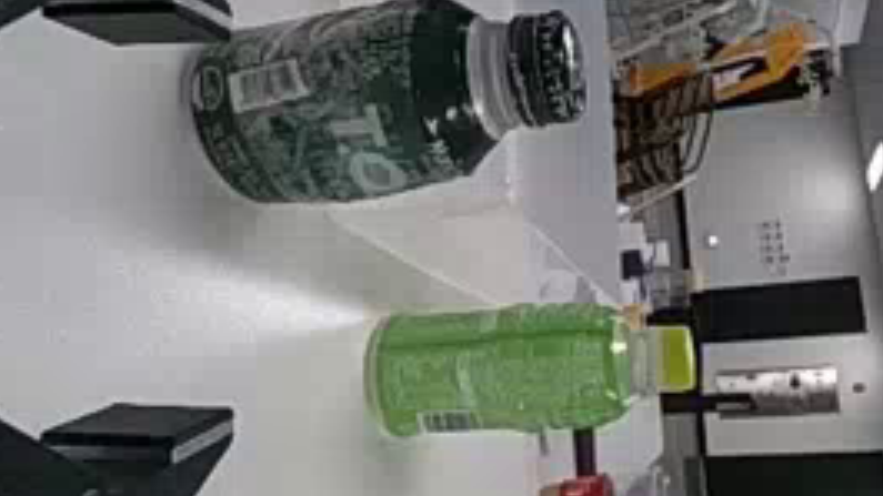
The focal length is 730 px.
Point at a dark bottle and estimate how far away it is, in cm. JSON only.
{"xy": [348, 101], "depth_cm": 23.0}
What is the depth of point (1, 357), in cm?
18.1
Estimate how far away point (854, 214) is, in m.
9.031
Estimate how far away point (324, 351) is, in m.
0.316
